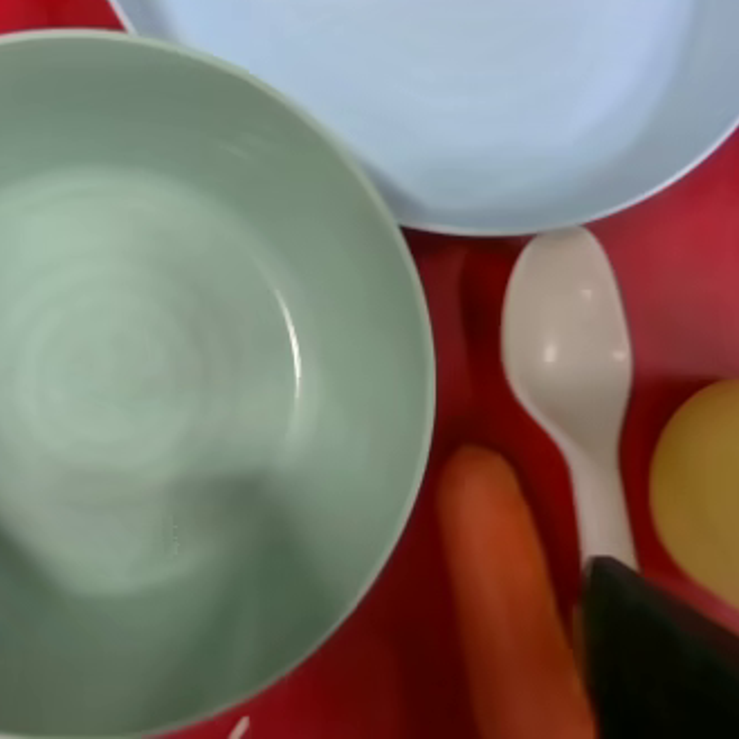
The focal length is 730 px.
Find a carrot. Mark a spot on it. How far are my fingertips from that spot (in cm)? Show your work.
Where the fingertips would meet: pixel (278, 595), depth ~ 9.5 cm
Carrot: pixel (526, 690), depth ~ 15.8 cm
Forward = object depth - fingertip depth = 15.8 - 9.5 = 6.3 cm
Right of the fingertips ~ 5.4 cm
Down from the fingertips ~ 4.3 cm
Straight-line distance = sqrt(forward**2 + right**2 + down**2) = sqrt(6.3**2 + 5.4**2 + 4.3**2) = 9.3 cm
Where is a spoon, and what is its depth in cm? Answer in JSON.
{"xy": [562, 320], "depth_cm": 17.6}
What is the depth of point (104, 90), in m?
0.137
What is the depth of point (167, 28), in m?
0.166
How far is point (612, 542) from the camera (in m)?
0.175
